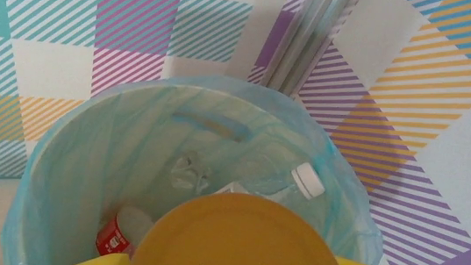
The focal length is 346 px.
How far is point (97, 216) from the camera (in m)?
0.311
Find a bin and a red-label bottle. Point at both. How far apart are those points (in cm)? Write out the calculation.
Bin: pixel (65, 184), depth ≈ 26.5 cm
Red-label bottle: pixel (115, 234), depth ≈ 31.0 cm
Gap in the image plane ≈ 5.8 cm
Depth gap = 31.0 − 26.5 = 4.5 cm
Total distance = √(gap in the image plane² + depth gap²) = √(5.8² + 4.5²) = 7.3 cm
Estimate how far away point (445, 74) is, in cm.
29.3
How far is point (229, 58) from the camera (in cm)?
46.5
